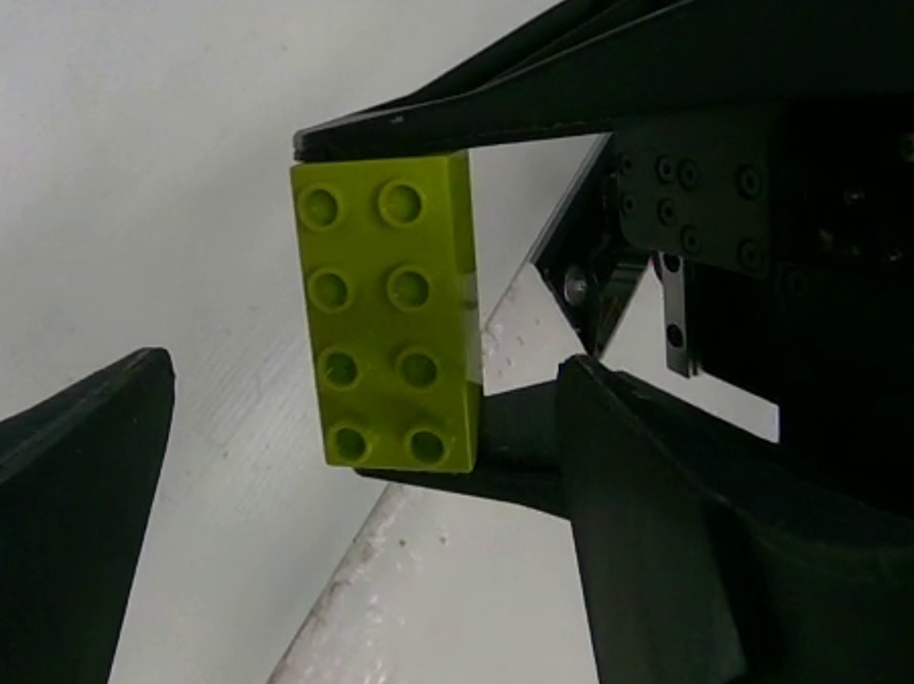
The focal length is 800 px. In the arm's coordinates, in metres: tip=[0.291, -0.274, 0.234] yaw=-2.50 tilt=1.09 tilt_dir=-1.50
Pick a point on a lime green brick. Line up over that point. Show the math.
Lime green brick: at (384, 226)
Going straight down, the gripper lands at: (316, 362)
Offset right in the image ≈ 0.005 m
Offset up in the image ≈ 0.026 m
Image right, in the arm's axes = (cos(yaw), sin(yaw)) = (cos(-2.50), sin(-2.50)) = (-0.801, -0.598)
Image up, in the arm's axes = (-sin(yaw), cos(yaw)) = (0.598, -0.801)
Move = offset right · image right + offset up · image up = 0.005 · (-0.801, -0.598) + 0.026 · (0.598, -0.801) = (0.012, -0.024) m
Goal = tip + move = (0.291, -0.274) + (0.012, -0.024) = (0.303, -0.298) m
Length of the move = √(0.012² + (-0.024)²) = 0.027 m
Lined up before moving (within 0.02 m)? 0.027 ≥ 0.02, so no
